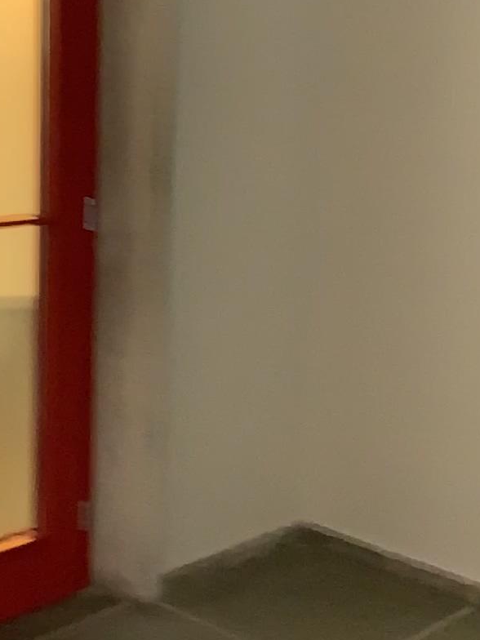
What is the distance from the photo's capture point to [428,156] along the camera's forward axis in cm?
372

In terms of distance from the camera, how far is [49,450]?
3.53 meters

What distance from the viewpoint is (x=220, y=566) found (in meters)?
3.91

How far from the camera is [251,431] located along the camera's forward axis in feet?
13.0

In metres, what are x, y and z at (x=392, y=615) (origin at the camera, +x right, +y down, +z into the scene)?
(0.43, 0.83, 3.67)

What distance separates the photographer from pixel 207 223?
3.65 meters

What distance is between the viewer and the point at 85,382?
355 cm

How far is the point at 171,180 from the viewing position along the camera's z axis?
3504 mm

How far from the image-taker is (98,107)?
134 inches

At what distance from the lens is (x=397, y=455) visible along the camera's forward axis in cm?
391
